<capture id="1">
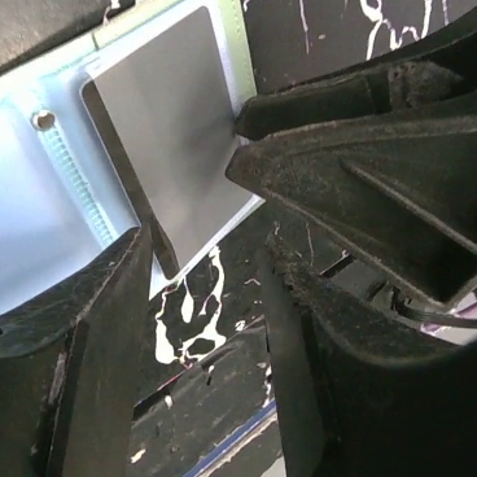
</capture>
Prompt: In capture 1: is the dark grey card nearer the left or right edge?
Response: left

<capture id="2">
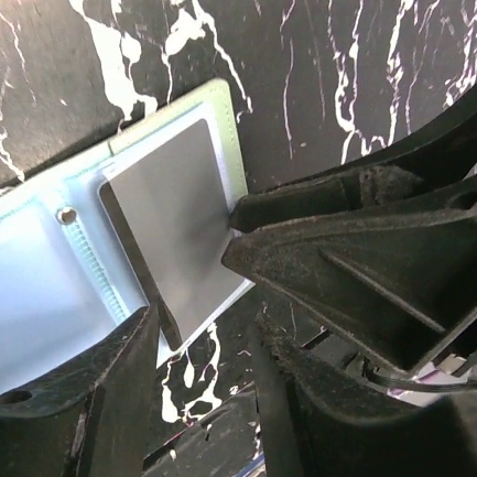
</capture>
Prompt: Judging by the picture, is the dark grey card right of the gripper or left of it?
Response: left

